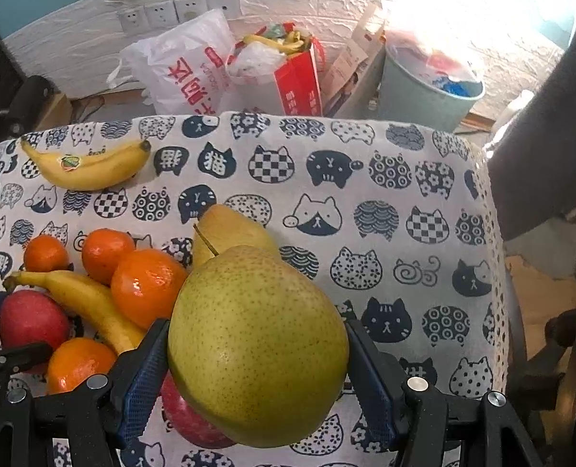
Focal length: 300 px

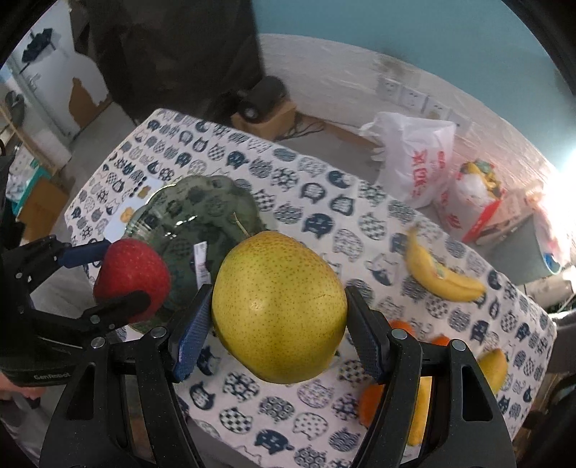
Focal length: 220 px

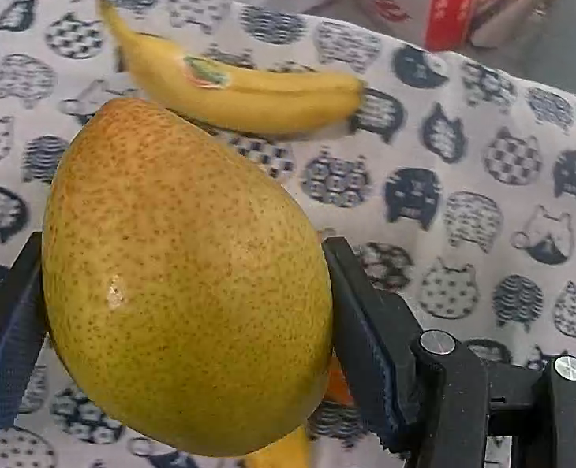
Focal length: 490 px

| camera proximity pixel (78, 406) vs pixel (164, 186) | pixel (164, 186) |
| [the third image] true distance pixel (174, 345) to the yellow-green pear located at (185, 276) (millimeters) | 12 |
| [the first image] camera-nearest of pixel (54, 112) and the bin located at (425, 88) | bin located at (425, 88) |
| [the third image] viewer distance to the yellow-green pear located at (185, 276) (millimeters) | 79 |
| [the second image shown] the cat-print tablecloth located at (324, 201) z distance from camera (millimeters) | 304 |
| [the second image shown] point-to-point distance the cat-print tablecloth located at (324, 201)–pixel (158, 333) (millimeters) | 272 |
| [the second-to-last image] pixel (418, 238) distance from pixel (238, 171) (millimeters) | 303 |
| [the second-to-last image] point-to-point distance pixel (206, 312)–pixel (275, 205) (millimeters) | 249 |
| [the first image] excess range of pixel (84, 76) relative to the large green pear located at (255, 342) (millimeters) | 638 |
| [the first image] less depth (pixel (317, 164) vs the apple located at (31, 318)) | apple located at (31, 318) |
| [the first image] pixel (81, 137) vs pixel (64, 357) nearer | pixel (64, 357) |
